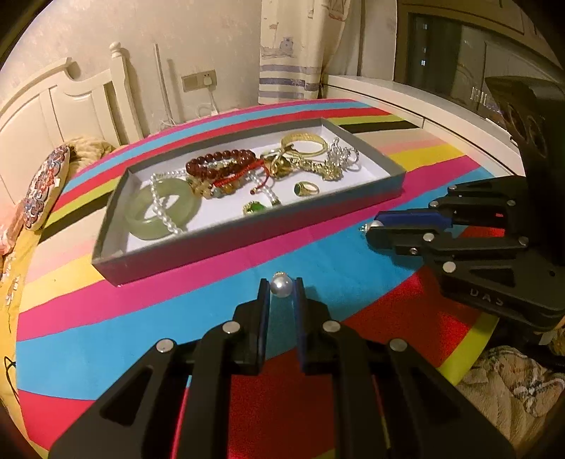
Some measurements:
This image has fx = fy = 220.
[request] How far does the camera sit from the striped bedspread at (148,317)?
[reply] 12.8 centimeters
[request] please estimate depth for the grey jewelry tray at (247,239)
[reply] 16.6 centimeters
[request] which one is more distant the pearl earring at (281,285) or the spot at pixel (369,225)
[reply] the spot at pixel (369,225)
